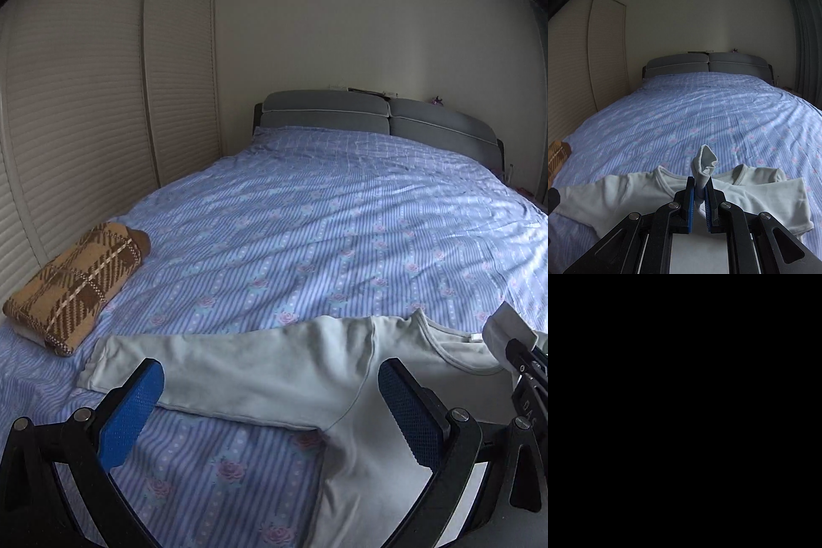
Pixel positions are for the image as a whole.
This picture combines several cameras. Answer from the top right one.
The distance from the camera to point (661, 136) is 34.9 cm.
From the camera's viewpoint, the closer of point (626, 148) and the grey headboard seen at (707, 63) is point (626, 148).
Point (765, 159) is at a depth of 24.3 cm.
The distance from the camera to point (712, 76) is 122.4 cm.
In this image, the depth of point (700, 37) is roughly 156.4 cm.
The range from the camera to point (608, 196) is 20.4 cm.
